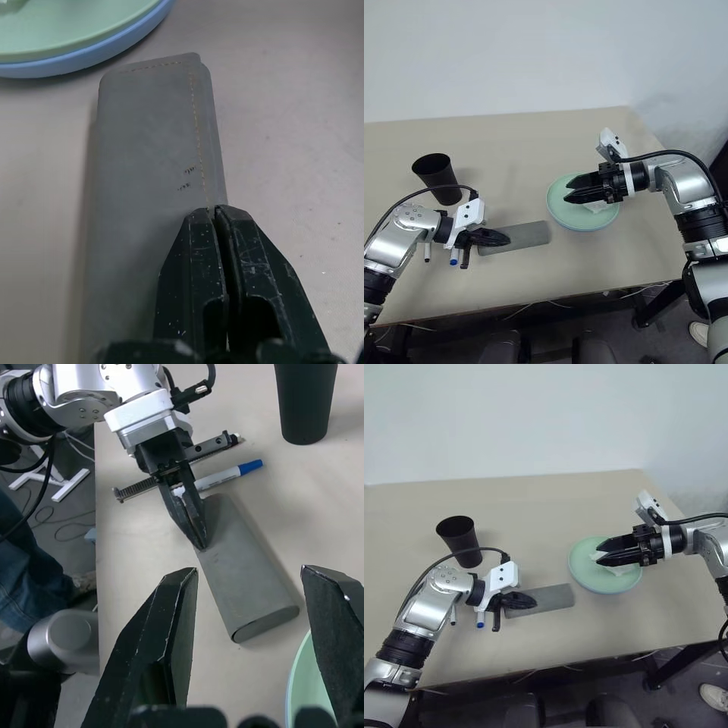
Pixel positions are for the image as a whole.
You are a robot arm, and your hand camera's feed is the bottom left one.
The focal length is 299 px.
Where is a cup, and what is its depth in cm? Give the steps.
Pixel: (306, 401)
Opposite edges: (279, 404), (331, 404)
Apparent size = 331 - 279 = 52 px
Physical size ≈ 6.0 cm
Depth = focal length · physical size / apparent size = 299 · 6.0 / 52 = 34.5 cm
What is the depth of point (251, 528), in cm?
31.3
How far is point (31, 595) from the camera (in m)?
0.851
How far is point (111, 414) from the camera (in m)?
0.240
